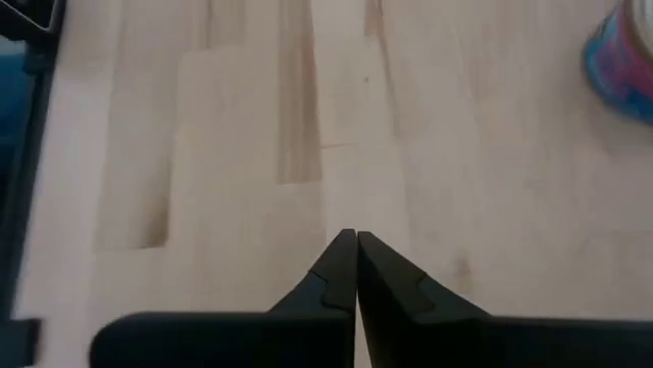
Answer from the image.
1. Give me the depth of the spot at pixel (534, 102).
I'd say 194mm.
2. please estimate depth for the spot at pixel (261, 286)
Close to 181mm.
3. Compute the depth of the spot at pixel (30, 260) in camera coordinates.
It's 198mm away.
4. which one is more distant the spot at pixel (582, 232) or the spot at pixel (176, 121)
The spot at pixel (176, 121) sits farther back.
